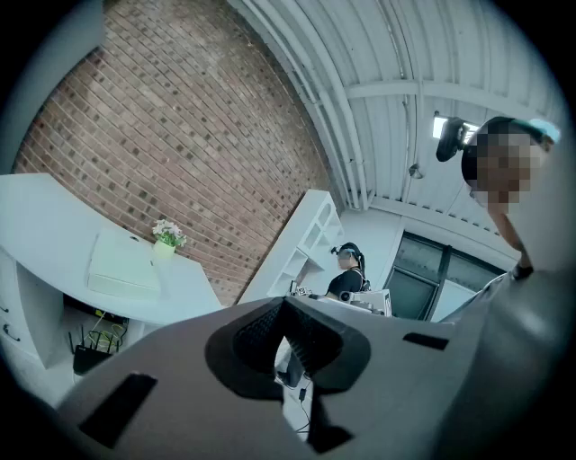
Quick one: depth of the spot at pixel [362, 133]? Give it in m.
1.42
Tell me how far it is between the spot at pixel [409, 182] and the spot at pixel [362, 133]. Give it in m.
1.05
Depth estimate for the spot at pixel [257, 153], please. Give it in m.
1.02
Is the spot at pixel [288, 263] out past 0.8 meters from the camera?
yep
